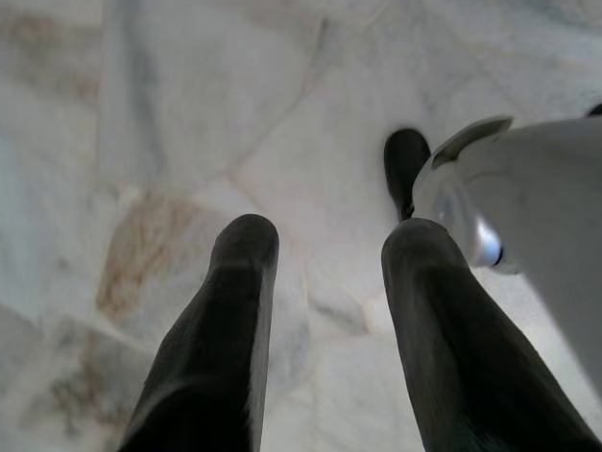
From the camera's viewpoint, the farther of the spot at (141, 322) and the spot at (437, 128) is the spot at (141, 322).
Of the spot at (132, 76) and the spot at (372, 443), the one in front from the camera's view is the spot at (132, 76).
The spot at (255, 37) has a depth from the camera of 58.8 centimetres.
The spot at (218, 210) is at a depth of 66.2 centimetres.
